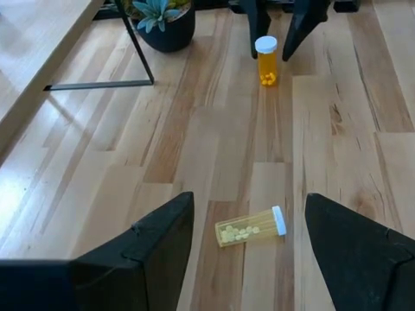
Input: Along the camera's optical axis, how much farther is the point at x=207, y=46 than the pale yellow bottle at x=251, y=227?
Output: 20.3 centimeters
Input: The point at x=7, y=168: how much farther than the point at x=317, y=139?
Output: 8.2 centimeters
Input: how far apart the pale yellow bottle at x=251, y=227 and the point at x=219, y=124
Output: 14.5 centimeters
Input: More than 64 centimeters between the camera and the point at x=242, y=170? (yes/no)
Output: No
